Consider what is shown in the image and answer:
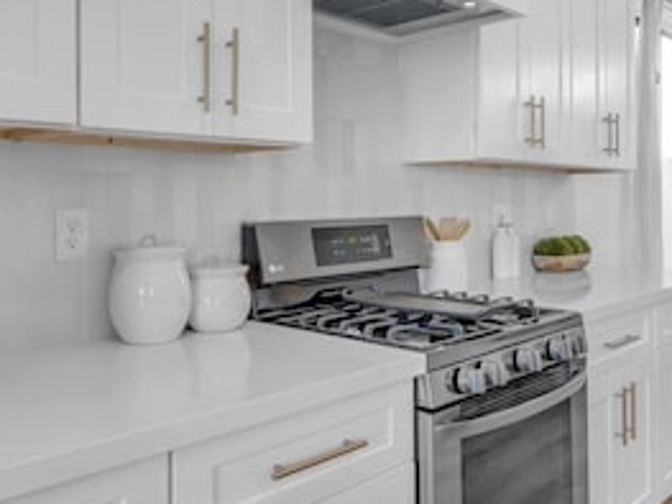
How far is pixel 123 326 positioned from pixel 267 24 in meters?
0.77

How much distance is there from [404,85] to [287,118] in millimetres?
936

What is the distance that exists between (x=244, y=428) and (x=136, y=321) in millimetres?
507

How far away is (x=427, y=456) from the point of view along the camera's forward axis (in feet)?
4.91

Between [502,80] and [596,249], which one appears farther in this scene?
[596,249]

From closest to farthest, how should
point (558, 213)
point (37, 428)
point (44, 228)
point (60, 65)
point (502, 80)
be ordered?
1. point (37, 428)
2. point (60, 65)
3. point (44, 228)
4. point (502, 80)
5. point (558, 213)

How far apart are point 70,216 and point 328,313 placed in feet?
2.39

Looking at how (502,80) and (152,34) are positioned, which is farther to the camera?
(502,80)

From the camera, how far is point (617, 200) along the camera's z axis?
3.92 m

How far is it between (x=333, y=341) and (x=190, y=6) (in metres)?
0.80

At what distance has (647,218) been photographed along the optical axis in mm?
4030

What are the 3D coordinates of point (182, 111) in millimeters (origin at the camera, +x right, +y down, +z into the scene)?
(-326, -298, 1413)

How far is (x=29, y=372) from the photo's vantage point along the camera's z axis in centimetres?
132

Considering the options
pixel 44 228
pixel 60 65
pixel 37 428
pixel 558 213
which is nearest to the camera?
pixel 37 428

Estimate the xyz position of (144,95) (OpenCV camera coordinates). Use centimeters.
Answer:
(-39, -32, 134)

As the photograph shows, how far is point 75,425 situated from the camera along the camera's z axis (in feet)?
3.34

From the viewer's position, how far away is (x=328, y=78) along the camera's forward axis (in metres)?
2.16

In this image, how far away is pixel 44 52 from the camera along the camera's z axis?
1.19 metres

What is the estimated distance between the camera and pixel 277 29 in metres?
1.59

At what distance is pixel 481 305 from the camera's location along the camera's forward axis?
202cm

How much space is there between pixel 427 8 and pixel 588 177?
1.91m

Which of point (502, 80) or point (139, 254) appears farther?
point (502, 80)

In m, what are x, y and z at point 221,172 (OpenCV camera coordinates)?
(-0.32, -0.22, 1.85)
